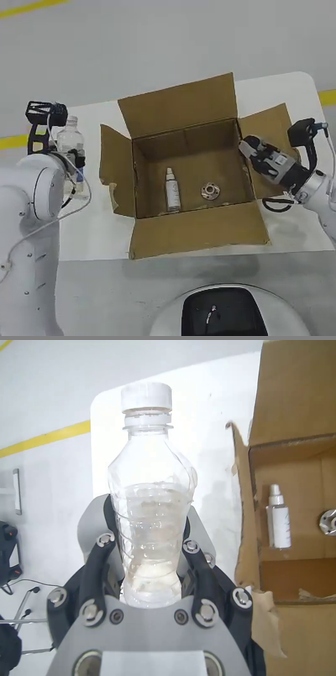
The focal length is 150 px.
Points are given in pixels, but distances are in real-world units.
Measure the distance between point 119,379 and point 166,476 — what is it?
140.3 centimetres

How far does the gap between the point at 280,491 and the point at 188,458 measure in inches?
8.95

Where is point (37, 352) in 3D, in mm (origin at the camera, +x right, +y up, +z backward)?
(-1297, 1566, -1229)

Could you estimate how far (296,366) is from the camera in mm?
132

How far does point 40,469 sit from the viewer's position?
50.30 inches

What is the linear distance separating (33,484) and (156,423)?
1.793 m

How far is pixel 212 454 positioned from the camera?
1.292 ft

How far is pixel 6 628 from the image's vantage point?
36.23 inches

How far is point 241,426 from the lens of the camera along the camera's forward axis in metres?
0.375

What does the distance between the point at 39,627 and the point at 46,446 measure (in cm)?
184.5

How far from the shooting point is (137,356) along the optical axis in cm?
102.5

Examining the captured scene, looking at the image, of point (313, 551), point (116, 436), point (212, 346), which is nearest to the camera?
point (313, 551)

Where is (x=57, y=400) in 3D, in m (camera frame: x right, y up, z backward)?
(-0.972, 0.956, -1.198)

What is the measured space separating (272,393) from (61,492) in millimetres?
1503

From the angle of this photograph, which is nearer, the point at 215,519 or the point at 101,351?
the point at 215,519

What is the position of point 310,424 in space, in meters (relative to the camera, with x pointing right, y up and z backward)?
(0.175, 0.102, -0.188)

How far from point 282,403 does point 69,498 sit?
4.725 ft

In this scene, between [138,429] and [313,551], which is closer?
[138,429]

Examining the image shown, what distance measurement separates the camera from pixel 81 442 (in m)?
1.169

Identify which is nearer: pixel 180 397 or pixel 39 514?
pixel 180 397

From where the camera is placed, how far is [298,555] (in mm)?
357

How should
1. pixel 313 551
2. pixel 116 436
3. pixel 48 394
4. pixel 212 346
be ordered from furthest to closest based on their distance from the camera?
pixel 48 394
pixel 212 346
pixel 116 436
pixel 313 551

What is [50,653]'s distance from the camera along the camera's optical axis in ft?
4.264
